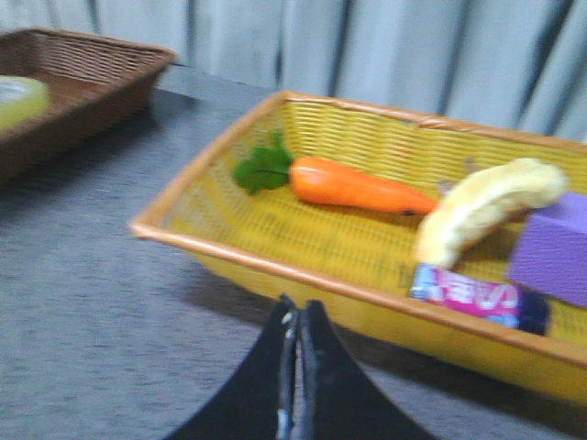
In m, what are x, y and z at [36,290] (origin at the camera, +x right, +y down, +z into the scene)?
(-0.180, 0.055, 0.313)

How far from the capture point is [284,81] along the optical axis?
26.65 inches

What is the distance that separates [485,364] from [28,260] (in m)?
0.321

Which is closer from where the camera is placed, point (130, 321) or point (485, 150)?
point (130, 321)

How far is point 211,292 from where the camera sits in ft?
1.071

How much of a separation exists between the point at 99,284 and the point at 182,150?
0.713ft

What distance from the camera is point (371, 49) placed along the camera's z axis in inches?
24.72

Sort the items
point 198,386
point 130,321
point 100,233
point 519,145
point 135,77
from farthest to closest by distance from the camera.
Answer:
point 135,77, point 519,145, point 100,233, point 130,321, point 198,386

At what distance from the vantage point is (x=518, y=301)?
269mm

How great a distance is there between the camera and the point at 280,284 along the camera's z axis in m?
0.275

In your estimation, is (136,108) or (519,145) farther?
(136,108)

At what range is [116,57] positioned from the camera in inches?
23.45

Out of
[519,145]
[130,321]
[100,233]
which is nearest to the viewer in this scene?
[130,321]

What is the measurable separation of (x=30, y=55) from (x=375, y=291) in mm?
600

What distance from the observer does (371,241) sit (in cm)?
38.5

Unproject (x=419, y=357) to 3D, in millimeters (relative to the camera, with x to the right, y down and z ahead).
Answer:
(81, 97, 298)

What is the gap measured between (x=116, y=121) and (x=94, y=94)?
8.4cm

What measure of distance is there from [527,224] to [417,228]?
95 millimetres

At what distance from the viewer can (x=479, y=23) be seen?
0.570 m

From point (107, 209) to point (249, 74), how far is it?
1.206 ft

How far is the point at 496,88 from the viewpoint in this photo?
0.595 meters

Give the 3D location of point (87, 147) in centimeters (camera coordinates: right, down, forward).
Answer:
(-22.6, -6.9, 48.8)

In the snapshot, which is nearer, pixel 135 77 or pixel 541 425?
pixel 541 425
